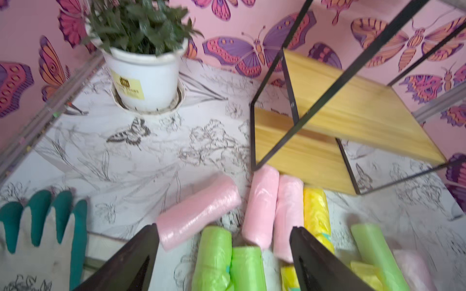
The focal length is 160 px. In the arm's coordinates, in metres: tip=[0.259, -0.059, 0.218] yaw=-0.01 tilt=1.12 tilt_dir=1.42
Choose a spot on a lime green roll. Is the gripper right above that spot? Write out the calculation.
Lime green roll: at (246, 269)
Going straight down, the gripper lands at: (188, 257)
Gap right in the image: about 0.078 m
Gap up in the image: about -0.014 m
Image right, in the arm's axes = (cos(yaw), sin(yaw)) = (cos(-0.01), sin(-0.01)) = (1.000, -0.010)
Image up, in the arm's axes = (-sin(yaw), cos(yaw)) = (0.010, 1.000)
Move = gap right * image right + gap up * image up = 0.078 * (1.000, -0.010) + (-0.014) * (0.010, 1.000) = (0.078, -0.015) m
Goal = tip + move = (0.259, -0.059) + (0.078, -0.015) = (0.337, -0.074) m
Distance to move = sqrt(0.078^2 + (-0.015)^2) = 0.079 m
Lined up (within 0.02 m)? 0.079 >= 0.02, so no
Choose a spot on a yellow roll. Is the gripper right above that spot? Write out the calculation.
Yellow roll: at (316, 206)
Going straight down, the gripper lands at: (188, 257)
Gap right in the image: about 0.228 m
Gap up in the image: about 0.076 m
Image right, in the arm's axes = (cos(yaw), sin(yaw)) = (cos(-0.01), sin(-0.01)) = (1.000, -0.010)
Image up, in the arm's axes = (-sin(yaw), cos(yaw)) = (0.010, 1.000)
Move = gap right * image right + gap up * image up = 0.228 * (1.000, -0.010) + 0.076 * (0.010, 1.000) = (0.229, 0.074) m
Goal = tip + move = (0.259, -0.059) + (0.229, 0.074) = (0.488, 0.015) m
Distance to move = sqrt(0.229^2 + 0.074^2) = 0.241 m
Lined up (within 0.02 m)? 0.241 >= 0.02, so no
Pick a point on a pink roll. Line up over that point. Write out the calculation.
Pink roll: at (183, 220)
Going straight down, the gripper lands at: (188, 257)
Gap right in the image: about -0.016 m
Gap up in the image: about 0.040 m
Image right, in the arm's axes = (cos(yaw), sin(yaw)) = (cos(-0.01), sin(-0.01)) = (1.000, -0.010)
Image up, in the arm's axes = (-sin(yaw), cos(yaw)) = (0.010, 1.000)
Move = gap right * image right + gap up * image up = -0.016 * (1.000, -0.010) + 0.040 * (0.010, 1.000) = (-0.016, 0.040) m
Goal = tip + move = (0.259, -0.059) + (-0.016, 0.040) = (0.243, -0.019) m
Distance to move = sqrt((-0.016)^2 + 0.040^2) = 0.043 m
Lined up before the move (within 0.02 m)? 0.043 >= 0.02, so no
